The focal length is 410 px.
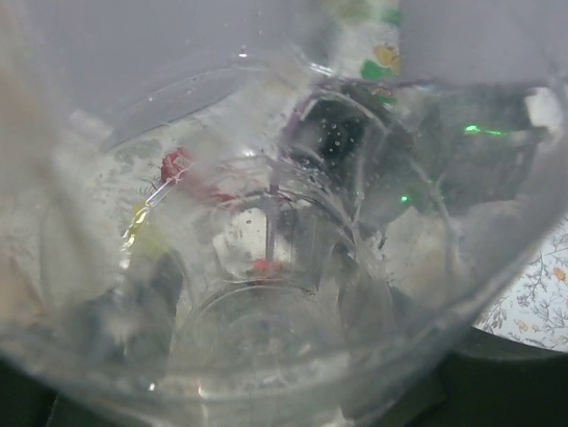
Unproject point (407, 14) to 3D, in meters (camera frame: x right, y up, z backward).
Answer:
(0.238, 0.386, -0.802)

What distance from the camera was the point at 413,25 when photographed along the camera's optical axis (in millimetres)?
805

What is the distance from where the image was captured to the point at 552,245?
0.66 metres

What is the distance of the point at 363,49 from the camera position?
2.482ft

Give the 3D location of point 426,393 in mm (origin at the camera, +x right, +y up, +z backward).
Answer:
(11, -14, -31)

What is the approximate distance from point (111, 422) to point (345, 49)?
0.80 metres

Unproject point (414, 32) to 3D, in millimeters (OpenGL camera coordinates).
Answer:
(254, 352, -809)

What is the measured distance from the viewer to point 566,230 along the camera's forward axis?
2.261 feet

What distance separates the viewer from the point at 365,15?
2.447 feet

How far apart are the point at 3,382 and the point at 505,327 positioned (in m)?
0.63

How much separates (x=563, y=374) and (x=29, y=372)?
42mm

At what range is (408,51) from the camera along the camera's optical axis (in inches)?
32.33

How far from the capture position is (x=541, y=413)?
0.101 ft

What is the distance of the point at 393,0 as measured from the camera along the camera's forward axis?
2.464ft

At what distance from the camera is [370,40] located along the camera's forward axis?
29.73 inches
